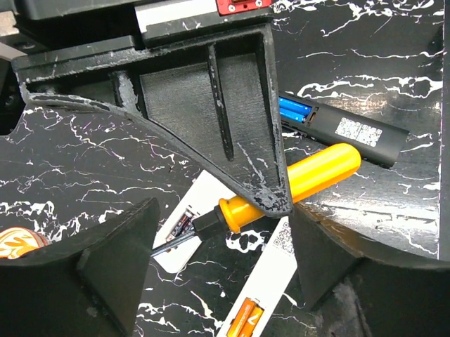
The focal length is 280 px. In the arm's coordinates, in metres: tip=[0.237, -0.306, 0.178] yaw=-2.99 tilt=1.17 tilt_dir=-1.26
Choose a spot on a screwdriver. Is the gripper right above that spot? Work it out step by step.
Screwdriver: at (332, 165)
Going straight down, the gripper lands at: (222, 206)
Error right in the picture ≈ 0.057 m
Error up in the picture ≈ 0.017 m
Picture right, in the arm's axes = (cos(yaw), sin(yaw)) = (cos(-2.99), sin(-2.99)) = (-0.989, -0.151)
Picture up, in the arm's axes = (-sin(yaw), cos(yaw)) = (0.151, -0.989)
Move = error right × picture right + error up × picture up = 0.057 × (-0.989, -0.151) + 0.017 × (0.151, -0.989) = (-0.054, -0.025) m
Target = tip + move = (0.237, -0.306) + (-0.054, -0.025) = (0.183, -0.331) m
Distance to move = √((-0.054)² + (-0.025)²) = 0.060 m
Lined up (within 0.02 m)? 0.060 ≥ 0.02, so no
